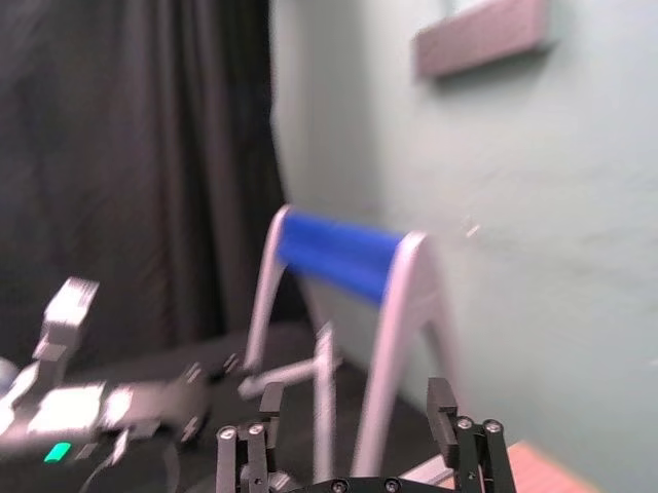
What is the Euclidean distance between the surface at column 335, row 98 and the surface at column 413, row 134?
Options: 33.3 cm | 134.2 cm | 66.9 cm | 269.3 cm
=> 33.3 cm
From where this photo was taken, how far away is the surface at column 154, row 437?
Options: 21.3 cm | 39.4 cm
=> 39.4 cm
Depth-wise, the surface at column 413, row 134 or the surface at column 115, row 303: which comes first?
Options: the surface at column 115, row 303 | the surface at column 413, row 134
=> the surface at column 413, row 134
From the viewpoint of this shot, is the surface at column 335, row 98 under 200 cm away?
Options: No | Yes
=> Yes
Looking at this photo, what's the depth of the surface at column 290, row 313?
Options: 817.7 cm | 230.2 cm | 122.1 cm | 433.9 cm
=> 122.1 cm
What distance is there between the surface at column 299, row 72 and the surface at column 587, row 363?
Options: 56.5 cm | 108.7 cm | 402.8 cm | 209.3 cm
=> 108.7 cm
